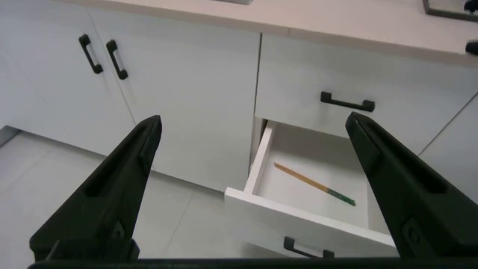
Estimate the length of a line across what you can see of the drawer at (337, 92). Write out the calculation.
Physical span ≈ 37.7 cm
Edge pixels: (258, 80), (457, 112)
Apparent span = √((457 - 258)² + (112 - 80)²) = 202 px
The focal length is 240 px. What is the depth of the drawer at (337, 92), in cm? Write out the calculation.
Distance from the camera = focal length × physical span / apparent span = 240 × 37.7 / 202 = 44.8 cm
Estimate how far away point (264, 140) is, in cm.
60.5
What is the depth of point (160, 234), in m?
0.93
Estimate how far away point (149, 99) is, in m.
0.68
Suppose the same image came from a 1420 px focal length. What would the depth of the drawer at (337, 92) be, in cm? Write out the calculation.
Distance from the camera = focal length × physical span / apparent span = 1420 × 37.7 / 202 = 265.0 cm
